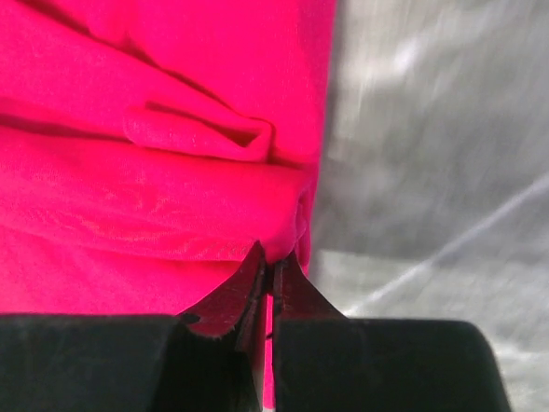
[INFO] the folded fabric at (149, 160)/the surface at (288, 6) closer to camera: The surface at (288, 6).
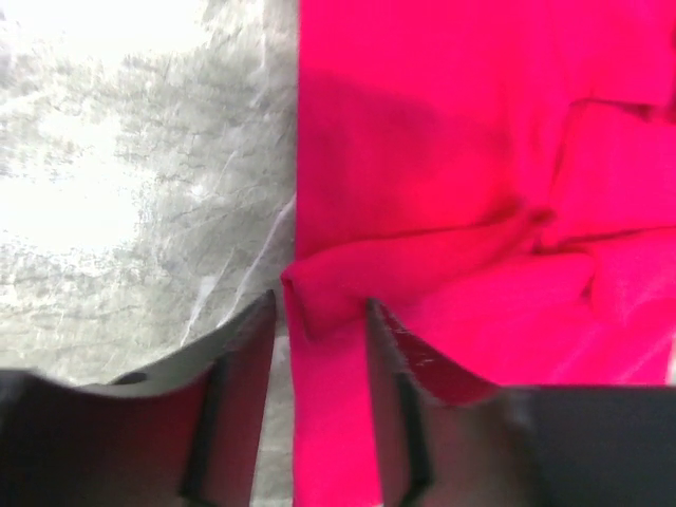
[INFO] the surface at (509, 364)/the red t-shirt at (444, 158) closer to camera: The red t-shirt at (444, 158).
